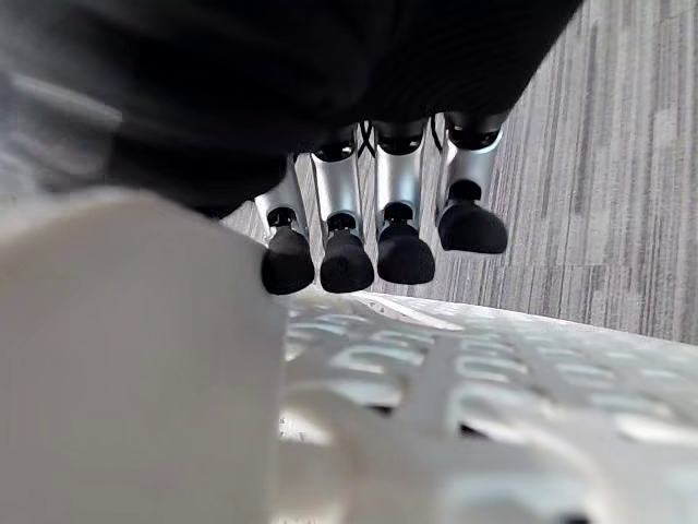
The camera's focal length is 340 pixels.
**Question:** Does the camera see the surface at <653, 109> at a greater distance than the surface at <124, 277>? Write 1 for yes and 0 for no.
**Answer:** 1

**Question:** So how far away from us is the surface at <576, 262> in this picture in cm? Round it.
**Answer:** 47

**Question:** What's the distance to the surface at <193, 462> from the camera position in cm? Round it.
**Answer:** 7

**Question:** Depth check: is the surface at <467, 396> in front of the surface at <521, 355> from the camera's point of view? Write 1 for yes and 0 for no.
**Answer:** 1

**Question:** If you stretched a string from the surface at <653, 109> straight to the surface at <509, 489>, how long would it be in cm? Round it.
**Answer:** 59

